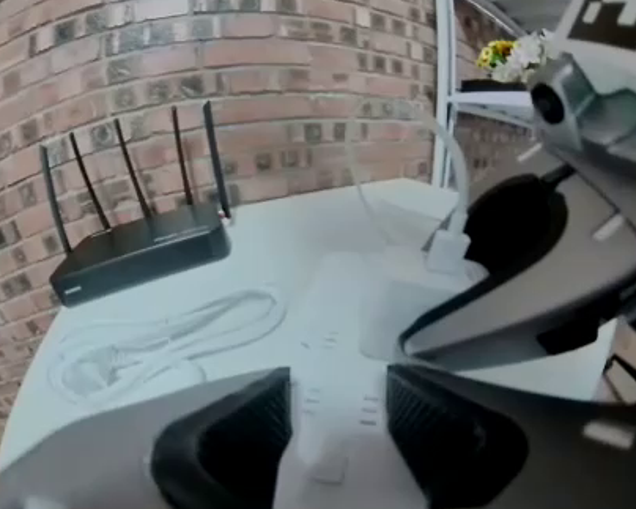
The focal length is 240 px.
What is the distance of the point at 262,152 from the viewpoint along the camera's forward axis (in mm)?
500

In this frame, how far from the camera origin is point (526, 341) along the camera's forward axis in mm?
61

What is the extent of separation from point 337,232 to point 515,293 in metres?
0.308

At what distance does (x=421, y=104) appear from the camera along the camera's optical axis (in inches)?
23.94

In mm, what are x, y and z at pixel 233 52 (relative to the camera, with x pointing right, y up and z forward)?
(-176, 412, 384)

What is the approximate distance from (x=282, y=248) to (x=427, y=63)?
2.348 ft

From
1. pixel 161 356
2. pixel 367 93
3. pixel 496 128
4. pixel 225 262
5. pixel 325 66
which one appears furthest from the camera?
pixel 496 128

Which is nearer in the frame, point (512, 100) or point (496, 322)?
point (496, 322)

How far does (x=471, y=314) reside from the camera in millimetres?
76

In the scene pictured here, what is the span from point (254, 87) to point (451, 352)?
1.835ft

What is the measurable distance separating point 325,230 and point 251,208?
0.218 metres

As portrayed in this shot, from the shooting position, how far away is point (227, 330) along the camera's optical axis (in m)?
0.184

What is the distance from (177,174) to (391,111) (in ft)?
1.859

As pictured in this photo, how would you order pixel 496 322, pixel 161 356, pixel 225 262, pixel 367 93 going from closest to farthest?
pixel 496 322, pixel 161 356, pixel 225 262, pixel 367 93

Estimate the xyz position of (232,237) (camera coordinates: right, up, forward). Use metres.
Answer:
(-0.142, 0.029, 0.379)

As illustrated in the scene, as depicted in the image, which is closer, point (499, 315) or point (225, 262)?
point (499, 315)

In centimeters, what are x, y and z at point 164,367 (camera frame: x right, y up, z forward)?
(-11.6, -8.5, 15.2)

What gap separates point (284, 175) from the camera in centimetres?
54.5

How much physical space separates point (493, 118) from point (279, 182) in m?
0.932

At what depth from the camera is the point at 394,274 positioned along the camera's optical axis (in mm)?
101

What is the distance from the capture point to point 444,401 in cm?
5.8

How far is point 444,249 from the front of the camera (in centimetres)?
9.6

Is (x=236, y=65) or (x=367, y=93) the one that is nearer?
(x=236, y=65)
